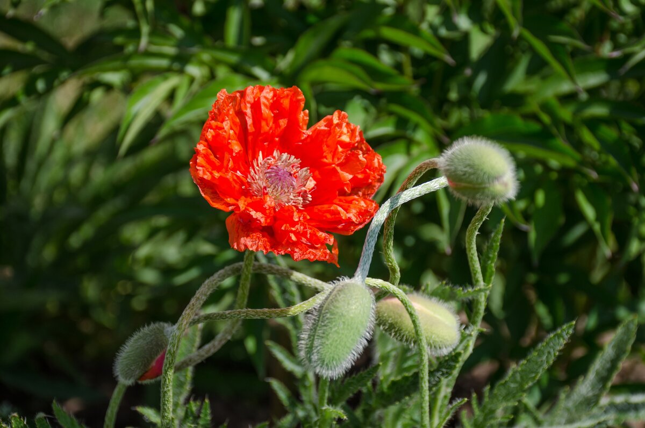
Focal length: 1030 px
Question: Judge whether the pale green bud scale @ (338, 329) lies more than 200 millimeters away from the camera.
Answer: yes

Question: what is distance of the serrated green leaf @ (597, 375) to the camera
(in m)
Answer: It's roughly 0.62 meters from the lens.

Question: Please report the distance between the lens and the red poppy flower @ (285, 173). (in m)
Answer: 0.53 meters.

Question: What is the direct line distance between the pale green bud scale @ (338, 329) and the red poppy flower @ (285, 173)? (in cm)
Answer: I get 11 centimeters.

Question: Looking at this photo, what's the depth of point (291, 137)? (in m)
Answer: About 0.53 meters from the camera.

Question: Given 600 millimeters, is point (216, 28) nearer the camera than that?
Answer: no

